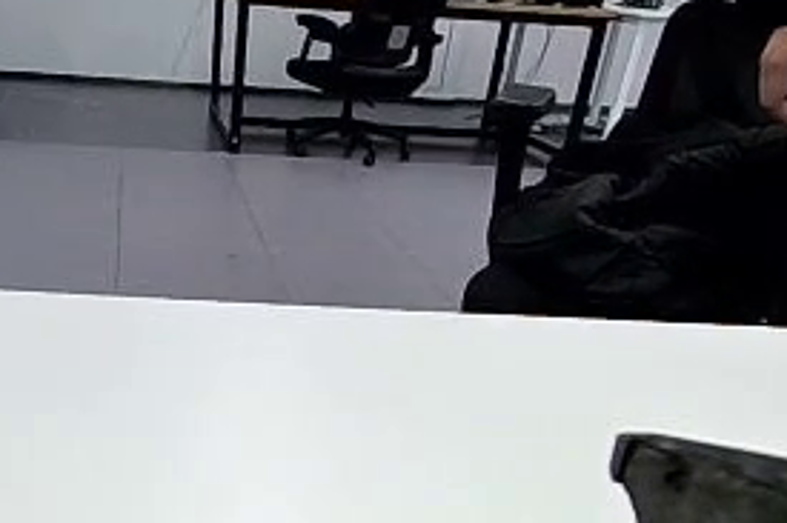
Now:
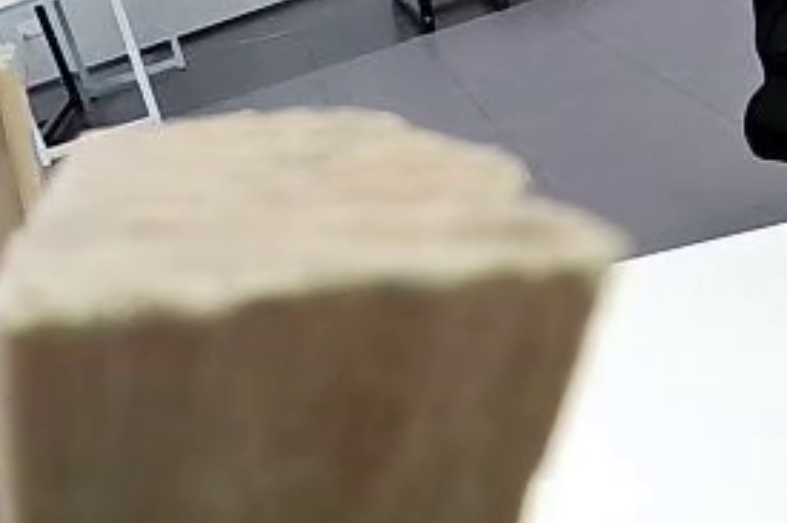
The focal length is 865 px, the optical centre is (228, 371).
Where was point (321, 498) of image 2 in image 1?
moved
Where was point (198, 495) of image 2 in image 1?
moved
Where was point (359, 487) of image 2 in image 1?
moved
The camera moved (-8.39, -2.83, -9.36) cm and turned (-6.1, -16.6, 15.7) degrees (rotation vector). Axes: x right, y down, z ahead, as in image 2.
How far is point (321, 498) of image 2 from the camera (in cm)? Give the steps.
Same point in image 1: it moved, so can't triangulate
Depth ≈ 5.0 cm
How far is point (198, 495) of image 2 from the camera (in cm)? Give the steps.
Same point in image 1: it moved, so can't triangulate
Depth ≈ 5.0 cm
